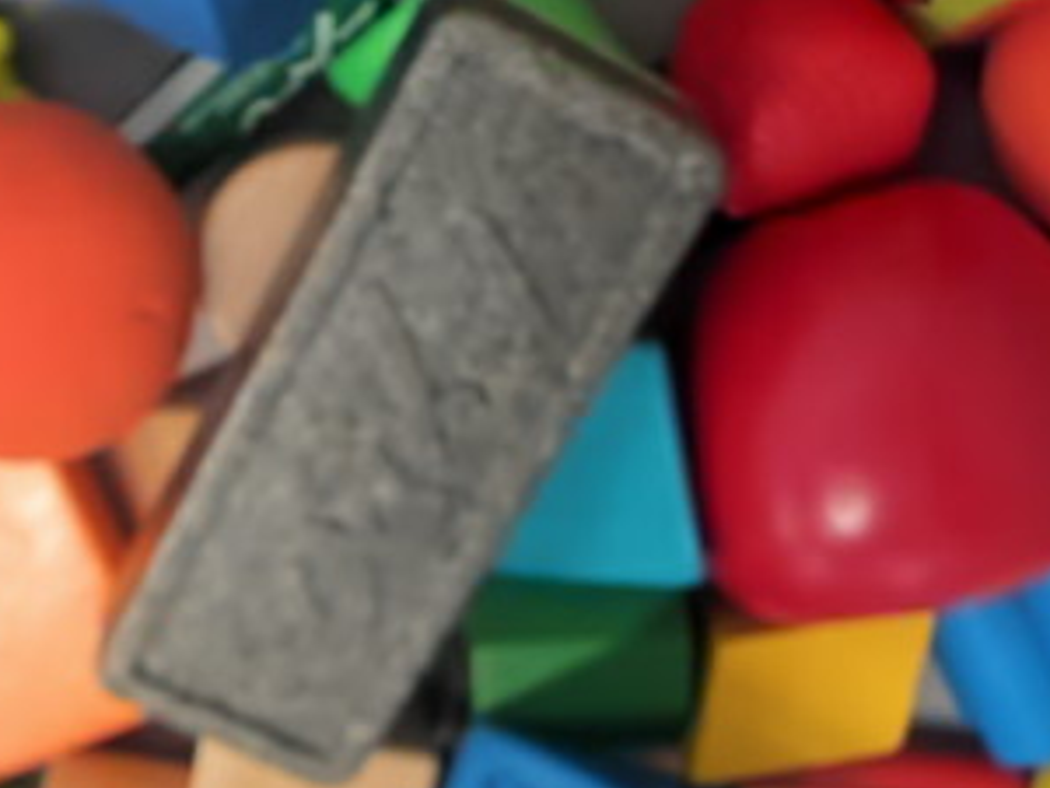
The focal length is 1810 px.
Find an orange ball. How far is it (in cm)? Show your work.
Position in the image: (15, 257)
Edges: (17, 103), (17, 457)
Apparent size = 457 − 103 = 354 px
Physical size ≈ 5.5 cm
Distance from the camera = focal length × physical size / apparent size = 1810 × 5.5 / 354 = 28.1 cm
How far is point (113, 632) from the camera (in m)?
0.294
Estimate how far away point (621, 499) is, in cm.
30.7
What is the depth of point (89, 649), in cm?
34.5
